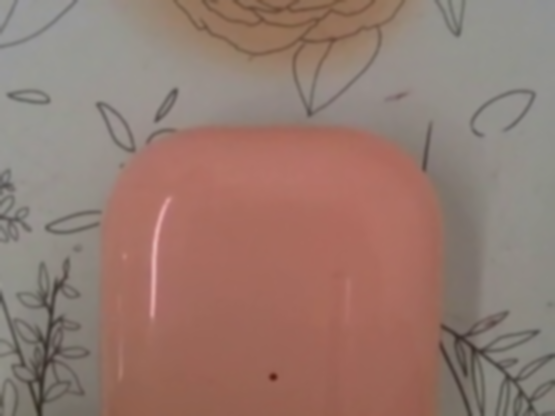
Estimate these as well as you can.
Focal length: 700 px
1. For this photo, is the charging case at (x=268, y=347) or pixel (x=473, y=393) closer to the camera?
the charging case at (x=268, y=347)
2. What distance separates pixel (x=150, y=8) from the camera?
about 10.2 cm
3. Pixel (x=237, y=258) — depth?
about 8.5 cm
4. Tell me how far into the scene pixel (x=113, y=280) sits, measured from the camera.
about 8.8 cm
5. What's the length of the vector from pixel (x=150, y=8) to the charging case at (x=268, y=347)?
about 5.2 cm
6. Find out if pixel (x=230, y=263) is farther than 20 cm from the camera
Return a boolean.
false
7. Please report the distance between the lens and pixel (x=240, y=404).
about 8.6 cm
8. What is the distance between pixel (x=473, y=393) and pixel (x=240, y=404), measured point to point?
about 4.2 cm
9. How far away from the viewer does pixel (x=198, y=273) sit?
about 8.5 cm
